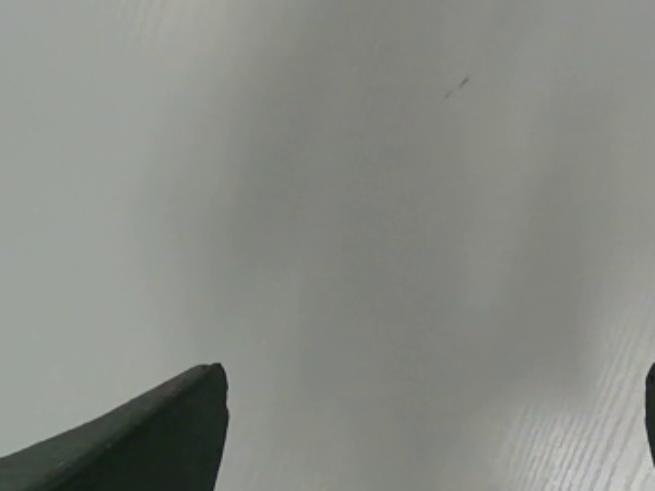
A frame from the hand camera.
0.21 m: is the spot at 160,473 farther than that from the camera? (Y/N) N.
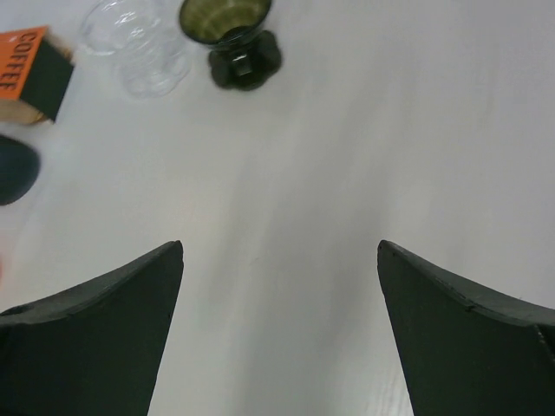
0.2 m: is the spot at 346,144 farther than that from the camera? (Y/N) Y.
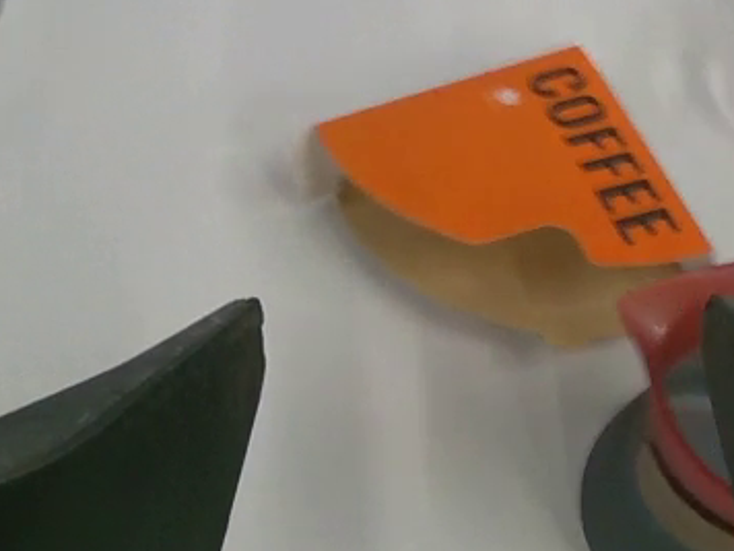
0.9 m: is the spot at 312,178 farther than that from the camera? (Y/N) N.
